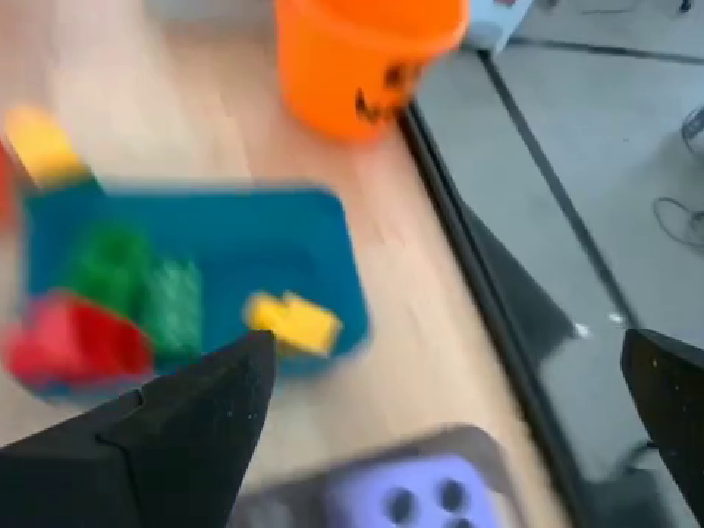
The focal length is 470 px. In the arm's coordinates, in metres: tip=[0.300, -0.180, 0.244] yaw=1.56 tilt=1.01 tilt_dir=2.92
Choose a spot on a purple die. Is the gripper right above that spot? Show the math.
Purple die: at (424, 492)
Going straight down, the gripper lands at: (307, 496)
Gap right in the image ≈ 0.053 m
Gap up in the image ≈ -0.002 m
Image right, in the arm's axes = (cos(yaw), sin(yaw)) = (cos(1.56), sin(1.56)) = (0.011, 1.000)
Image up, in the arm's axes = (-sin(yaw), cos(yaw)) = (-1.000, 0.011)
Move = gap right × image right + gap up × image up = 0.053 × (0.011, 1.000) + (-0.002) × (-1.000, 0.011) = (0.003, 0.053) m
New position = tip + move = (0.300, -0.180) + (0.003, 0.053) = (0.303, -0.127) m
Distance to move = √(0.003² + 0.053²) = 0.053 m
Lined up (within 0.02 m)? 0.053 ≥ 0.02, so no
